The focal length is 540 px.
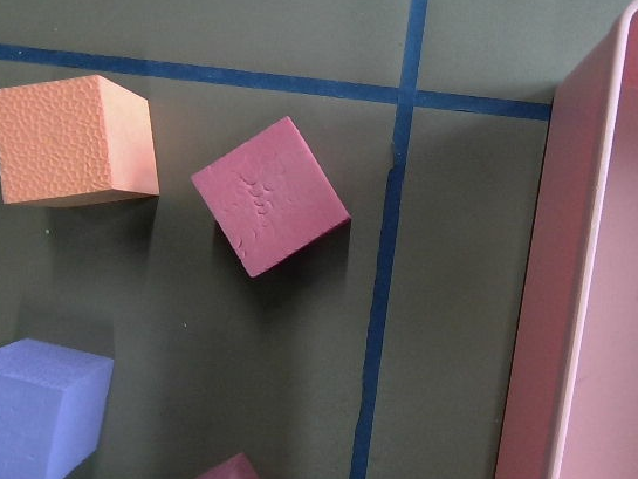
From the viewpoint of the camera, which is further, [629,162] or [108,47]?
[108,47]

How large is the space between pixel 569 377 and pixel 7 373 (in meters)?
0.28

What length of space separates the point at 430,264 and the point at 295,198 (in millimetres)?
102

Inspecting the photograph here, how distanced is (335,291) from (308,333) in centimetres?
3.1

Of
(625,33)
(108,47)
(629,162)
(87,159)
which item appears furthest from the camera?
(108,47)

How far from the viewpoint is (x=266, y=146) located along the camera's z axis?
27.7 centimetres

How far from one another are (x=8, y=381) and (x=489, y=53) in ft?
1.07

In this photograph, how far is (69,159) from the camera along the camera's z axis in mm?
283

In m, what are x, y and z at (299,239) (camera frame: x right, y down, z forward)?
(-0.010, 0.000, 0.278)

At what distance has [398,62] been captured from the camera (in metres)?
0.33

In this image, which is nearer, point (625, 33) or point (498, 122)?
point (625, 33)

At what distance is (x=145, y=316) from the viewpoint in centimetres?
34.6

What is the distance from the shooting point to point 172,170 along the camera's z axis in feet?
1.12

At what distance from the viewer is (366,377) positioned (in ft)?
1.10

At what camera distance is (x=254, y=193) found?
27.8cm

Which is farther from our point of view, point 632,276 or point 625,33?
point 632,276

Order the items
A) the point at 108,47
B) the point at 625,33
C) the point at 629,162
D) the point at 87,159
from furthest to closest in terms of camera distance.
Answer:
the point at 108,47 → the point at 629,162 → the point at 87,159 → the point at 625,33

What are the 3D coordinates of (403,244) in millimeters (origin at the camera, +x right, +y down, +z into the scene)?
(52, 3, 330)

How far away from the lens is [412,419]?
33.4cm

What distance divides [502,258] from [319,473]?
175 millimetres

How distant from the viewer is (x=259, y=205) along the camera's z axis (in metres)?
0.28

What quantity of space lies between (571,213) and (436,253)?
0.307 ft

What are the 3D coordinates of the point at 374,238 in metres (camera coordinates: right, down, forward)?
(0.034, -0.001, 0.331)
